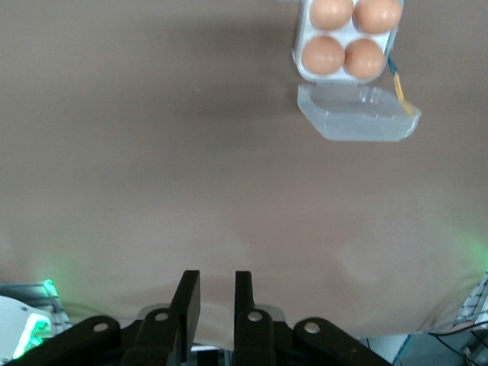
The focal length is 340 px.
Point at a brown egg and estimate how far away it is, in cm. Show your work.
Location: (331, 10)
Opposite edges: (309, 9), (353, 9)
Size in pixels = 353 - 309 = 44 px
Actual size ~ 4.3 cm
Depth = focal length * actual size / size in pixels = 340 * 4.3 / 44 = 33.2 cm
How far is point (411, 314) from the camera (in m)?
0.760
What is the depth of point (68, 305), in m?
0.609
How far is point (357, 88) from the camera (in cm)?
40.8
